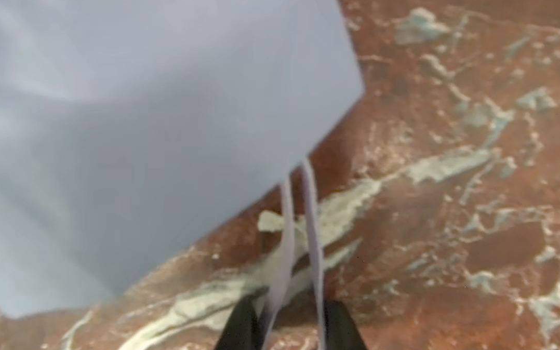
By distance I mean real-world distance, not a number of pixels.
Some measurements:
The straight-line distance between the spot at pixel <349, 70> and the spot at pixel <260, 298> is 2.5in.
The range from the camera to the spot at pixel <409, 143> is 3.2in.
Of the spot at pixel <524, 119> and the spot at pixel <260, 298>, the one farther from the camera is the spot at pixel <260, 298>.
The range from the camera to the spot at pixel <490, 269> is 3.9in.
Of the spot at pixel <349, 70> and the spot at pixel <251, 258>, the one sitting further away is the spot at pixel <251, 258>.
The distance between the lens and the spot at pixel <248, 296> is 4.0in.
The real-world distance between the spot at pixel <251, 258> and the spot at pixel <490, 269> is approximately 2.6in.
